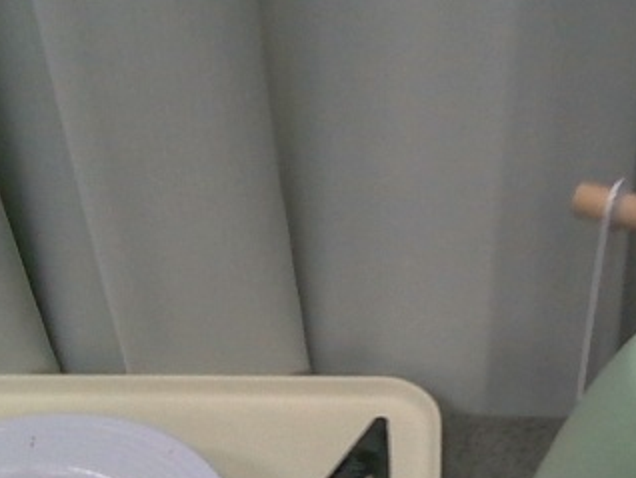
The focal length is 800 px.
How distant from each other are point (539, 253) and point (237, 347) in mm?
179

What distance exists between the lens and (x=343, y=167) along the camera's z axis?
15.57 inches

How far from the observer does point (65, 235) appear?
0.442 metres

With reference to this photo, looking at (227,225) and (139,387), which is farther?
(139,387)

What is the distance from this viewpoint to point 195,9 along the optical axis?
34.4cm

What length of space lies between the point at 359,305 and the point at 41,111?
18.5 centimetres

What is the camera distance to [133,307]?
0.439m

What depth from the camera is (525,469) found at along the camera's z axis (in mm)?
405

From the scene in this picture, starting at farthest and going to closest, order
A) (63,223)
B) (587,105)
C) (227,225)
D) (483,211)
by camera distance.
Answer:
1. (63,223)
2. (227,225)
3. (483,211)
4. (587,105)

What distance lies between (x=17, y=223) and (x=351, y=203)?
18.2 centimetres

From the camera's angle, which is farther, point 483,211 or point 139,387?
point 139,387

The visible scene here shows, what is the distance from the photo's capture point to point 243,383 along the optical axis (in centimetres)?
46.4

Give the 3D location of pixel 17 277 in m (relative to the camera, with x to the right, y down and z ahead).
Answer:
(-0.160, 0.021, 0.457)

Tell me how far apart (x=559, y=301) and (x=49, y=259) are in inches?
10.76

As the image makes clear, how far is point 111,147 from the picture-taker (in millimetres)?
377

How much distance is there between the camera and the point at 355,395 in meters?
0.456

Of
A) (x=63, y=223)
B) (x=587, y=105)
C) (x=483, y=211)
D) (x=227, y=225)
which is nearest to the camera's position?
(x=587, y=105)

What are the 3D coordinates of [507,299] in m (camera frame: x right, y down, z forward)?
(0.096, 0.031, 0.395)

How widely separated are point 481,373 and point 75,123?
0.239 m

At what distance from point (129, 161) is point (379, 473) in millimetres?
314

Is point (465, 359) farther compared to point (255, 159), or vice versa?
point (465, 359)

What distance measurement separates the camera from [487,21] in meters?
0.327

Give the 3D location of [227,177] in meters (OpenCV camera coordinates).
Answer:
(-0.042, -0.029, 0.389)
